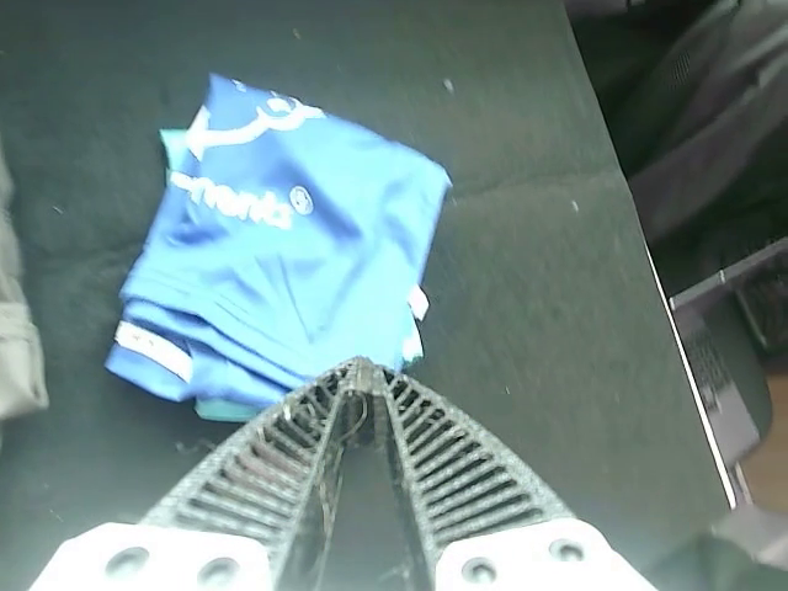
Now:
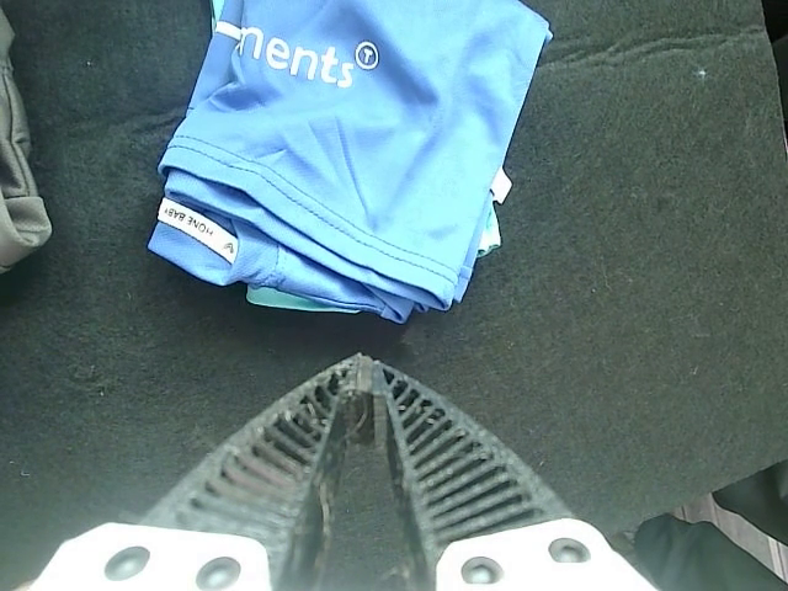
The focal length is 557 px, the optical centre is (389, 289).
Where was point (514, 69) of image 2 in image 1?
[422, 207]
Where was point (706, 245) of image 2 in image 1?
[596, 345]
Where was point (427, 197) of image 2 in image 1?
[357, 313]
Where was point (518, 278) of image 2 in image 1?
[442, 383]
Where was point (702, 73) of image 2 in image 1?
[575, 204]
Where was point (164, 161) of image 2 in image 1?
[123, 291]
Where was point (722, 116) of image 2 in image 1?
[595, 238]
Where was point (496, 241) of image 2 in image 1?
[419, 353]
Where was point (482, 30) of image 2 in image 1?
[394, 178]
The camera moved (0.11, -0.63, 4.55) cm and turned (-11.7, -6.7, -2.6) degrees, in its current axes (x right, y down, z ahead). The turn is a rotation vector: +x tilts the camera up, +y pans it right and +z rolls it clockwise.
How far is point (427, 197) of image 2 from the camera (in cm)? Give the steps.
Match in image 1: (357, 313)
Lens distortion: small
Without the rotation = (357, 313) rotated by (11.7, 6.7, 2.6) degrees = (424, 198)
Parallax in x = 424 - 427 = -3 px, too small to triangulate
Estimated depth ~ 28.8 cm
